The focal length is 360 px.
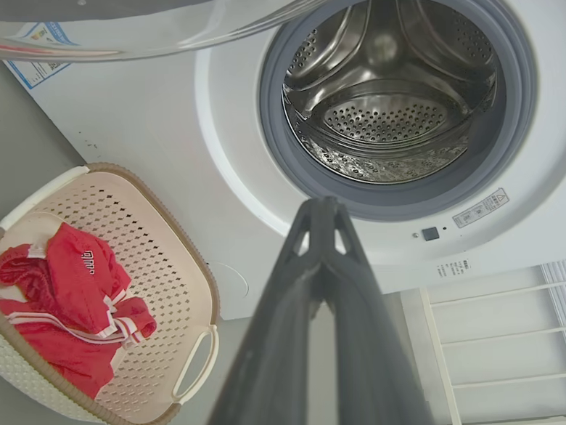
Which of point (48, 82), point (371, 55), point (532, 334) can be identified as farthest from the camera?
point (532, 334)

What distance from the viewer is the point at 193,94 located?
0.474 m

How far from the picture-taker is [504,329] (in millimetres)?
1828

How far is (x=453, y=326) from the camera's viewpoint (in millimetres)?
1957

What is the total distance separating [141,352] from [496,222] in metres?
0.569

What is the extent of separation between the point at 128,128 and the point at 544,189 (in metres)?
0.589

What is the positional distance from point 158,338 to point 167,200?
0.709 feet

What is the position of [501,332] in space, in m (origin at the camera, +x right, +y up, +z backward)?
(1.177, -0.655, -1.835)

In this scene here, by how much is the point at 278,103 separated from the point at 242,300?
40.0 cm

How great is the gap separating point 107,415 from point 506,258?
1.803 ft

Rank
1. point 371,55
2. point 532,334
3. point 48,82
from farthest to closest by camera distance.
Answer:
point 532,334 → point 371,55 → point 48,82

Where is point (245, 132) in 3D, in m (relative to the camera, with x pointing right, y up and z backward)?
(-0.052, 0.113, -0.510)

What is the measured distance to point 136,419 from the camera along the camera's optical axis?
1.518 ft

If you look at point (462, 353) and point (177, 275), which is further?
point (462, 353)

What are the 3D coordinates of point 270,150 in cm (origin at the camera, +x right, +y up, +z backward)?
(-1.8, 9.1, -51.9)

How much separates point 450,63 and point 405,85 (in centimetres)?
10.7

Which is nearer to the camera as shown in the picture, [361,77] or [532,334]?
[361,77]

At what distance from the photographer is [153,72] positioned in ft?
1.545

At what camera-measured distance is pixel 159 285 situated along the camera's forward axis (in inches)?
24.22

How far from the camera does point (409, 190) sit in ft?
1.754

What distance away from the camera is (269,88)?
46.3 cm

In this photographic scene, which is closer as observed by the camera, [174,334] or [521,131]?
[521,131]

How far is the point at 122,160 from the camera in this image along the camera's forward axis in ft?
1.884
